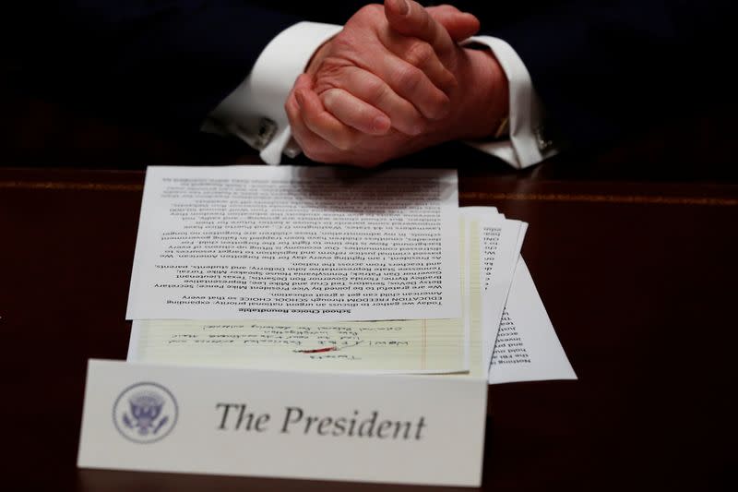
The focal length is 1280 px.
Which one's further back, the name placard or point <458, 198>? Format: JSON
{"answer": "point <458, 198>"}
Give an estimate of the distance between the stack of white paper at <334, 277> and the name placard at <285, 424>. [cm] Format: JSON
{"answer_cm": 16.3}
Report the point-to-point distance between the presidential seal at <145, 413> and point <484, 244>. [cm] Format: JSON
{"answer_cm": 29.1}
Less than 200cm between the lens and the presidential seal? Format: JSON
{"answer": true}
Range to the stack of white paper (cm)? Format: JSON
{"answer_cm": 88.3}
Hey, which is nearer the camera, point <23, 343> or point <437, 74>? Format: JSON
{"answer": "point <23, 343>"}
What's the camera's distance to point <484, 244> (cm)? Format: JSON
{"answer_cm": 91.7}
